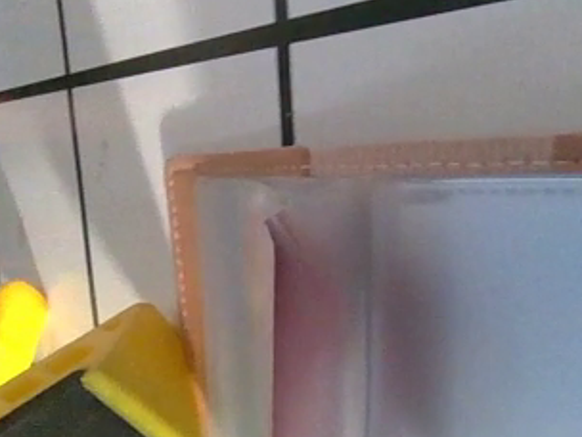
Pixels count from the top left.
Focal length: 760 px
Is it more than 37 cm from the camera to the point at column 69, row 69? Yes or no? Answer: no
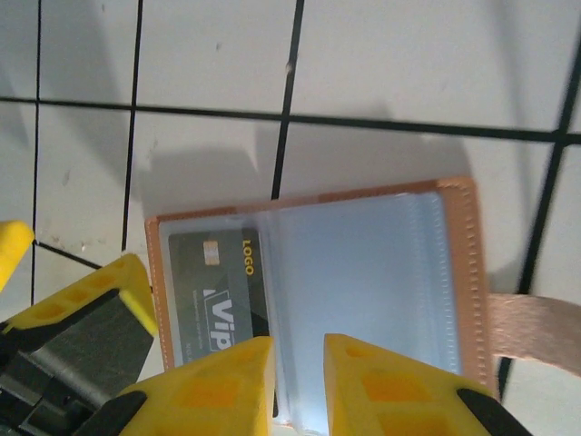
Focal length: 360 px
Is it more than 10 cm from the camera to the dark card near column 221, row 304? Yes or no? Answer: yes
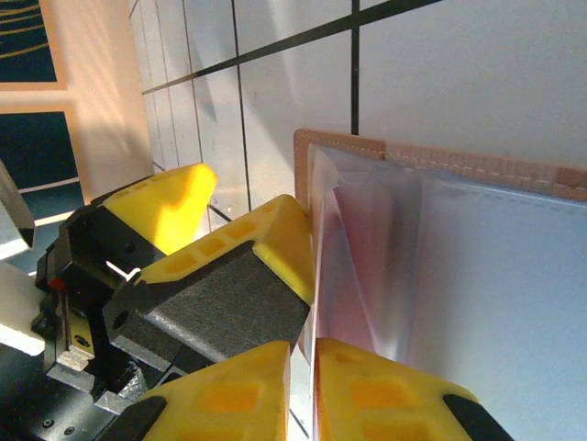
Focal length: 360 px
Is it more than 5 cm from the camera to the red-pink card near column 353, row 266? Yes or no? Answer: yes
